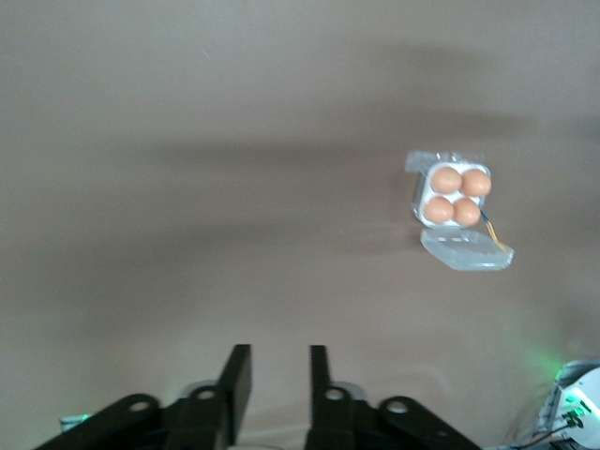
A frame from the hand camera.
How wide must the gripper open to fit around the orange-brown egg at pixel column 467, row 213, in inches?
1.5 inches, roughly.
